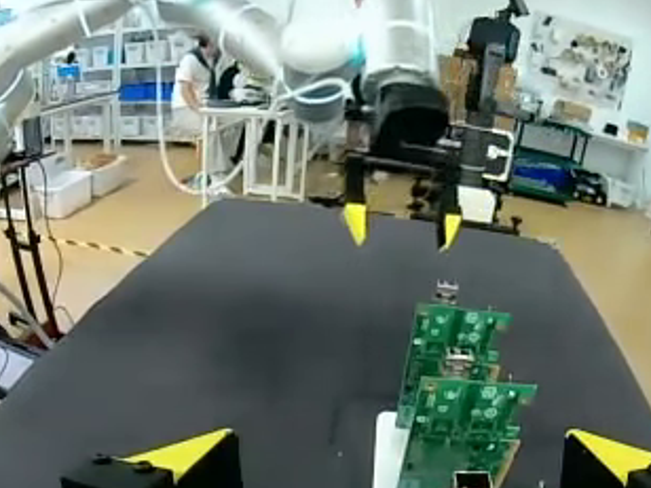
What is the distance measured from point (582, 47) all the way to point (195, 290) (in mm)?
4633

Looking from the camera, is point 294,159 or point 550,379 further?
point 294,159

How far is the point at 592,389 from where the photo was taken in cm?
40.3

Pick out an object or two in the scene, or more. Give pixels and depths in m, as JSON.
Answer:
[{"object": "cards", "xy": [459, 459], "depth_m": 0.239}]

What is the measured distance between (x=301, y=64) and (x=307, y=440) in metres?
0.43

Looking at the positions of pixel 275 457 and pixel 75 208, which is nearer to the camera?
pixel 275 457

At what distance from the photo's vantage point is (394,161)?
48.9cm

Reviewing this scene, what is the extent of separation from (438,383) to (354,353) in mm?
254

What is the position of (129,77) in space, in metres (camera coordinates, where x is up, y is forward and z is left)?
(1.907, 4.549, 2.310)

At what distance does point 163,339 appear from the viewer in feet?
1.55

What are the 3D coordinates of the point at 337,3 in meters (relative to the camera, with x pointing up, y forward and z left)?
(2.463, 4.118, -0.009)

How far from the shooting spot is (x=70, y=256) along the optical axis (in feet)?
7.35

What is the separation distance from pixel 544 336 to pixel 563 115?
431.1cm

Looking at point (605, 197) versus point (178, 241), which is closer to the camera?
point (178, 241)

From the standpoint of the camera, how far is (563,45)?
3752 mm

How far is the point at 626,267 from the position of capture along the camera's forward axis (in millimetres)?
2529

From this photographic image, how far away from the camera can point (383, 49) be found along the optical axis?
49.8cm

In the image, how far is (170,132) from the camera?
4.46 m
